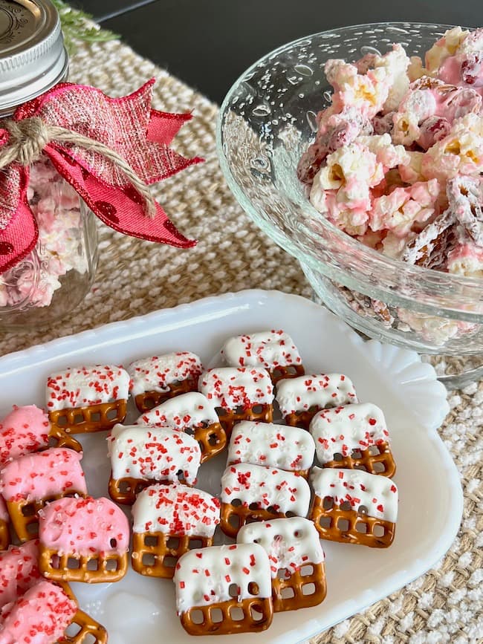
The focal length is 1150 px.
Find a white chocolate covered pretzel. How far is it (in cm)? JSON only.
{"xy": [271, 446], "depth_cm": 41.6}
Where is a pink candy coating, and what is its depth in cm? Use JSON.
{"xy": [84, 527], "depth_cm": 38.5}
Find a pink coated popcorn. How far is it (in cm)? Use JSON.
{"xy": [405, 207], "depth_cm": 40.2}
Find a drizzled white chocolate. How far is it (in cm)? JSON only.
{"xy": [221, 575], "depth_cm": 38.1}
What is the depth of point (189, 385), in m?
0.442
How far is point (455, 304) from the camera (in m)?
0.392
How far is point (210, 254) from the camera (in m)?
0.518
